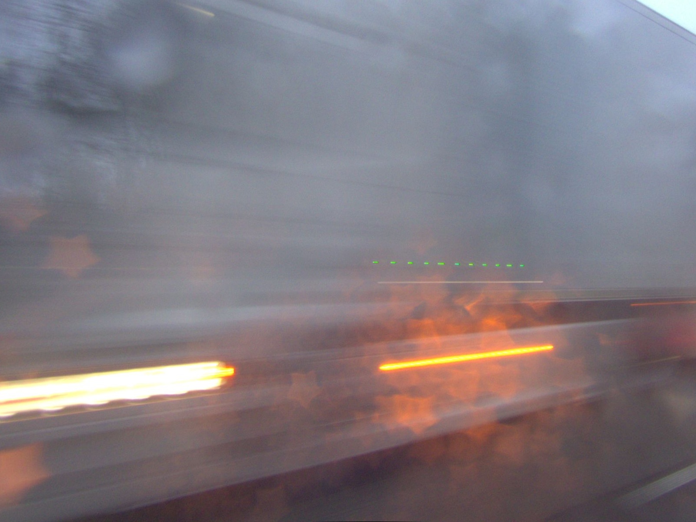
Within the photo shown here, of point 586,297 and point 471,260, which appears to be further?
point 586,297

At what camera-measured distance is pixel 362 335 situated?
2.90 meters

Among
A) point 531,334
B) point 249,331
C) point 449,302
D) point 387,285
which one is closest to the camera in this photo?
point 249,331

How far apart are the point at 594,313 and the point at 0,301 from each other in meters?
9.56

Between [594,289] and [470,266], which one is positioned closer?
[470,266]

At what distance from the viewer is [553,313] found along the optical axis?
409 cm

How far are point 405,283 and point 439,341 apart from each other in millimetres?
505

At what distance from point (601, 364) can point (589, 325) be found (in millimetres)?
423

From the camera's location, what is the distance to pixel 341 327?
2817mm

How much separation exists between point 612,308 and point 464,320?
2012 mm

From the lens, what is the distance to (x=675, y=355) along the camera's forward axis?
197 inches

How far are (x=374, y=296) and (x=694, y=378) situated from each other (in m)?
4.83

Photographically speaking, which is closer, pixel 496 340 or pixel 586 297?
pixel 496 340

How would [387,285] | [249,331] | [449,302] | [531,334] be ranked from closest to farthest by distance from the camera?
[249,331] < [387,285] < [449,302] < [531,334]

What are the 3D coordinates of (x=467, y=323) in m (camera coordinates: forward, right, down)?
(3.25, 0.92, 0.47)

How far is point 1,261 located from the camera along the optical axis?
358 inches

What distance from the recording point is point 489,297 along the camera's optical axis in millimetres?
3402

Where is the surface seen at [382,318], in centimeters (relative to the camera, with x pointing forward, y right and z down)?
(297, 24, 39)

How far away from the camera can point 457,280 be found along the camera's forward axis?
3.22 m

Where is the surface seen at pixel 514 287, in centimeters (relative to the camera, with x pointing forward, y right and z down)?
(354, 141, 22)

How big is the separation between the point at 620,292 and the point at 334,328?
314 centimetres

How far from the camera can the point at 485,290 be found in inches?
133

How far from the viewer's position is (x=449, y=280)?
319 centimetres
